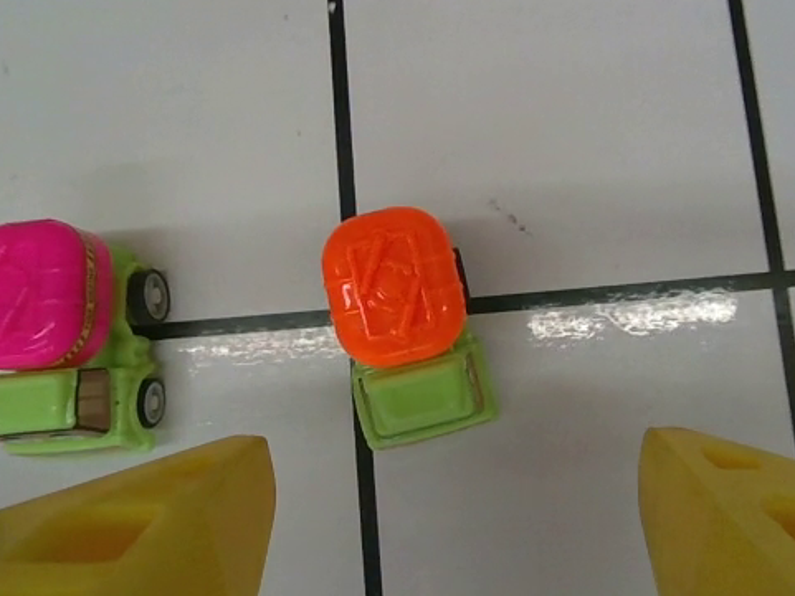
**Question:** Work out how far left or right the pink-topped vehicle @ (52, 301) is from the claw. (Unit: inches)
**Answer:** Left 3.0 inches.

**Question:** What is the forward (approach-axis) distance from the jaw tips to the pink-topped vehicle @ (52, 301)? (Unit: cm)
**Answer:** 3.6 centimetres.

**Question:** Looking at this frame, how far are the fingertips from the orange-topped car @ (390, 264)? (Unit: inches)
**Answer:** 1.6 inches.

